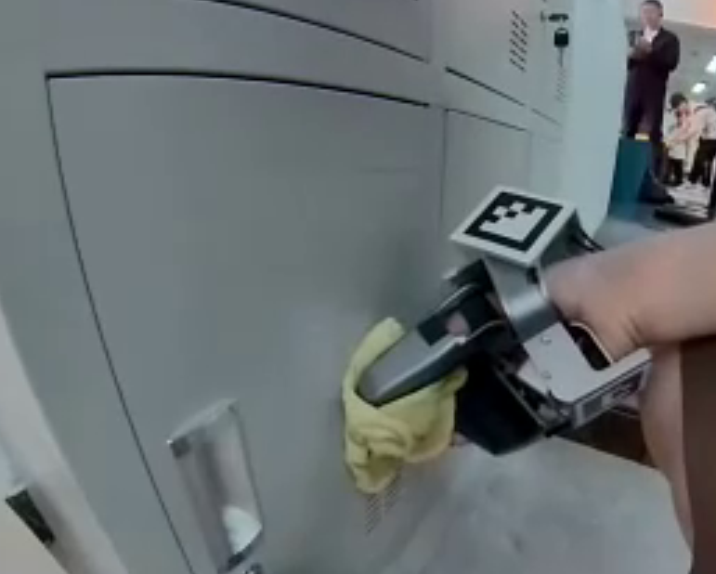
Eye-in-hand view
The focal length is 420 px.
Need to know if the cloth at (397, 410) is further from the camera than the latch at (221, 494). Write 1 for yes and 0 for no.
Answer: 1
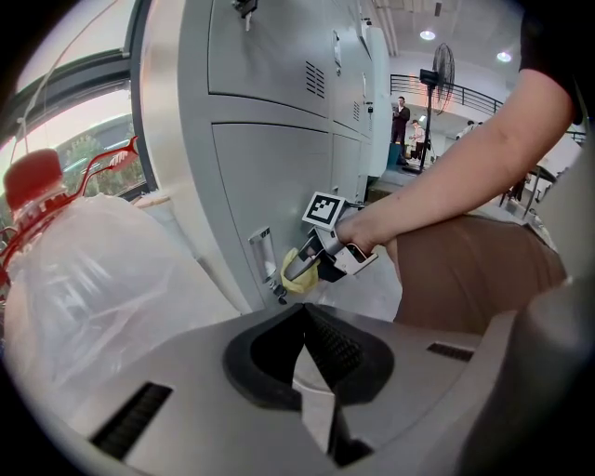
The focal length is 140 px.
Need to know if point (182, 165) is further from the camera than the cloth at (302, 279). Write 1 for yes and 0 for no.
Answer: 0
